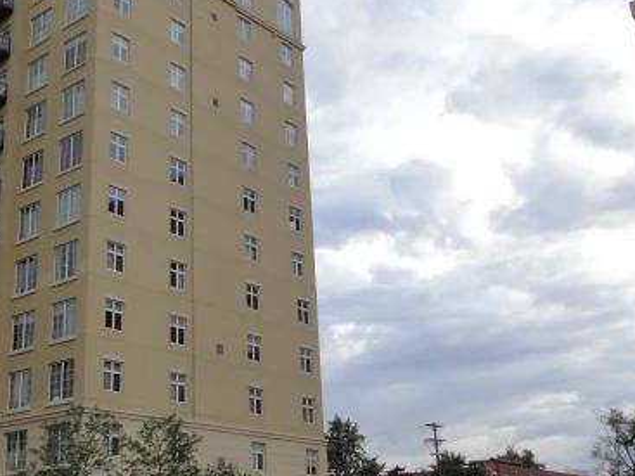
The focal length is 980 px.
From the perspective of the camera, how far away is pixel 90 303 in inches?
1732

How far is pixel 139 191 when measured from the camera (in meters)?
48.4

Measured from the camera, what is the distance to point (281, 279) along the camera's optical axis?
2211 inches

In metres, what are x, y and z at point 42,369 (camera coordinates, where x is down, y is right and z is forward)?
(6.23, -13.01, 45.17)

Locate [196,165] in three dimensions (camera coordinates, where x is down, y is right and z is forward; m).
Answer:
(-3.93, -6.56, 52.29)

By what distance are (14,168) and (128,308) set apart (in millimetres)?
11326

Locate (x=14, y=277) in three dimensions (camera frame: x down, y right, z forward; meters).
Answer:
(2.06, -15.58, 48.97)

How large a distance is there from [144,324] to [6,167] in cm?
1258

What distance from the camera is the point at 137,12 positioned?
51.5 meters

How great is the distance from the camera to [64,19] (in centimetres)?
5116

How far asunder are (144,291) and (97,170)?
20.7 ft

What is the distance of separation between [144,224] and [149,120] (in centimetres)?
580

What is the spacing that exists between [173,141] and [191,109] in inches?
103

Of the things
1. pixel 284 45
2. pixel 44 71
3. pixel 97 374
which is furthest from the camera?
pixel 284 45

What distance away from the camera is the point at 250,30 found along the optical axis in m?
59.3

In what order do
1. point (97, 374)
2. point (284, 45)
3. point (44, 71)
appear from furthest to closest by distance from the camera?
point (284, 45), point (44, 71), point (97, 374)

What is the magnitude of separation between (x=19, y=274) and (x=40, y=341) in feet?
15.7

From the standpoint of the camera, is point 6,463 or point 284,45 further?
point 284,45

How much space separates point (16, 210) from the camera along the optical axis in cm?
5016

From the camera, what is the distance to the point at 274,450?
52289 mm

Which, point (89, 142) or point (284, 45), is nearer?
point (89, 142)

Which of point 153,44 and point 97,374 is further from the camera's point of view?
point 153,44

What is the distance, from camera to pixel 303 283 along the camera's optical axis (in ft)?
190
